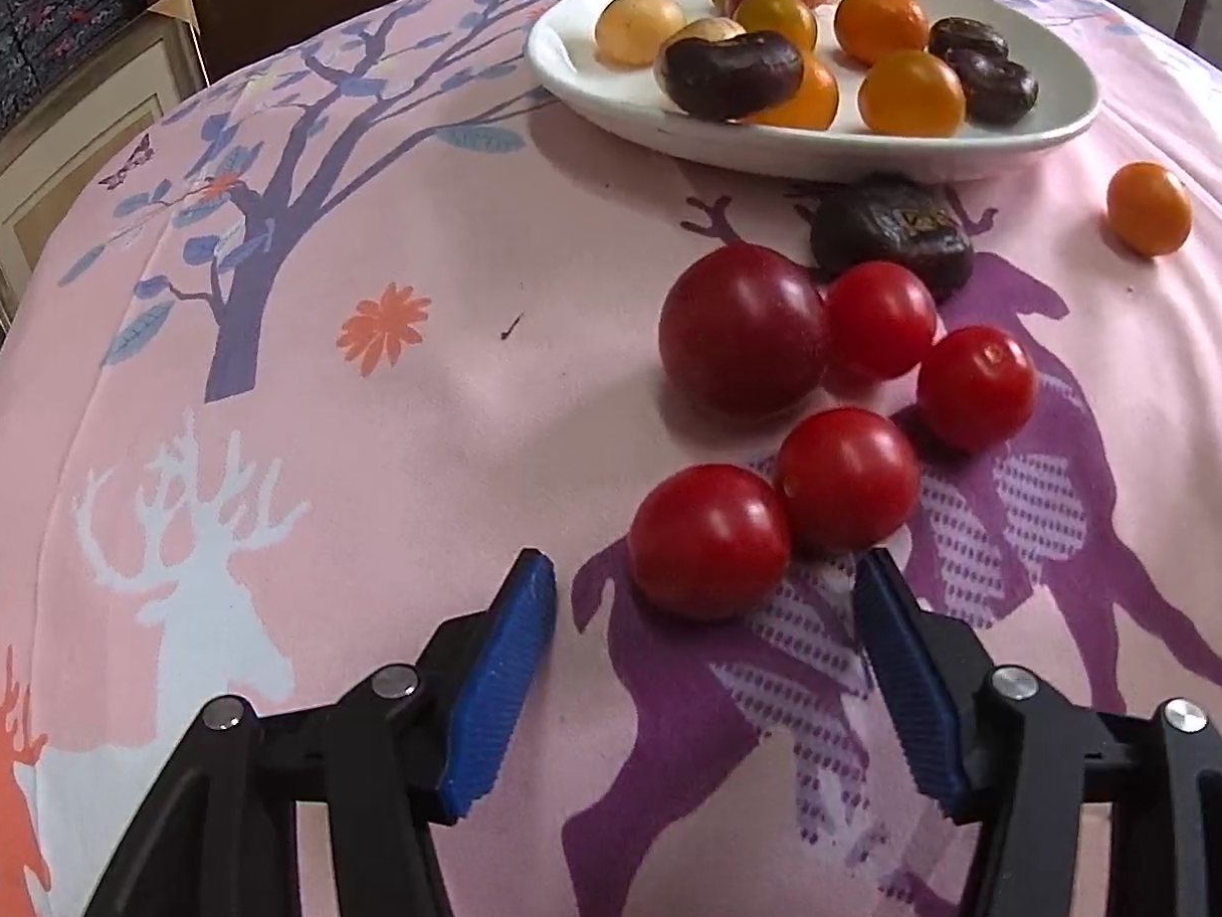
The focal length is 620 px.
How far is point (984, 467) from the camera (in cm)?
13.8
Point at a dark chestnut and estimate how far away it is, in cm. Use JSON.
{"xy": [742, 75], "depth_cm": 15.0}
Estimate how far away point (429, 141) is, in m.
0.232
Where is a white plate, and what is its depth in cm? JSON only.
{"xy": [630, 107], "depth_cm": 17.2}
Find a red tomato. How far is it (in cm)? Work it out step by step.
Pixel: (708, 538)
Endpoints: (628, 554), (789, 531)
Span in the image = √((789 − 628)² + (554 − 531)²) = 163 px
True span ≈ 3.0 cm
Depth = focal length × true span ÷ span in the image = 620 × 3.0 ÷ 163 = 11.4 cm
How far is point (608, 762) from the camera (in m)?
0.104
